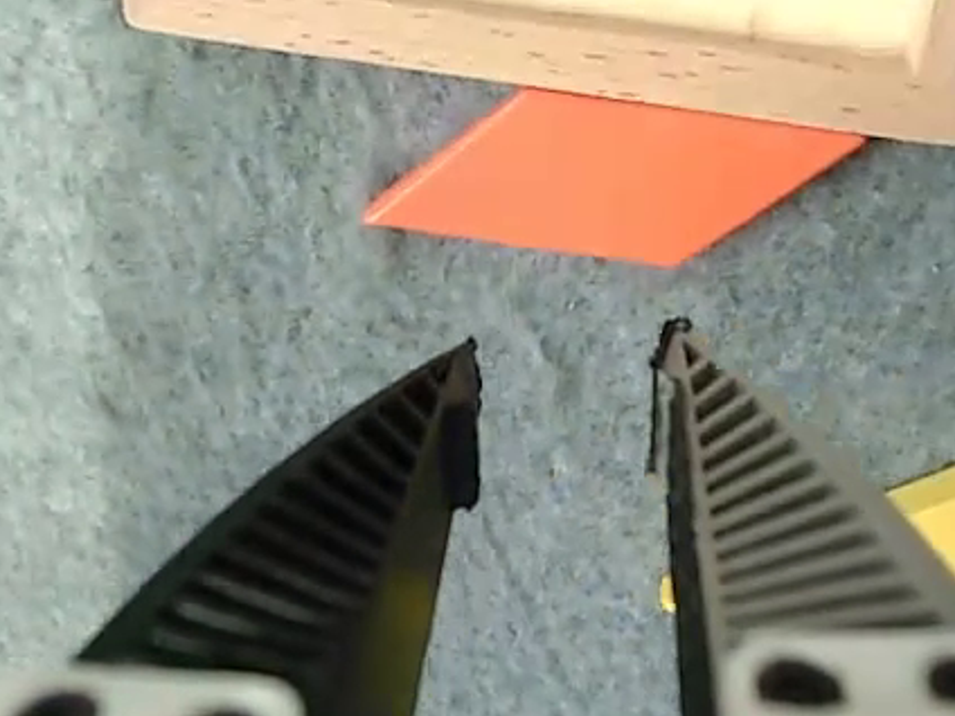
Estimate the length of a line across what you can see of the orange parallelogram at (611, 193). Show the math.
Real size: about 2.4 cm
Edge pixels: (603, 257), (624, 103)
Size in pixels = sqrt((624 - 603)^2 + (257 - 103)^2) = 155 px
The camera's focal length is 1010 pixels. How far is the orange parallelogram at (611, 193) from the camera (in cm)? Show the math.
Depth = focal length * real size / size in pixels = 1010 * 2.4 / 155 = 15.6 cm
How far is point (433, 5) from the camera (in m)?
0.14
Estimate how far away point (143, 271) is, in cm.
17.6
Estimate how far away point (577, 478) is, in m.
0.18
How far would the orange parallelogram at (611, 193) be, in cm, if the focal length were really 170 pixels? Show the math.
Depth = focal length * real size / size in pixels = 170 * 2.4 / 155 = 2.6 cm
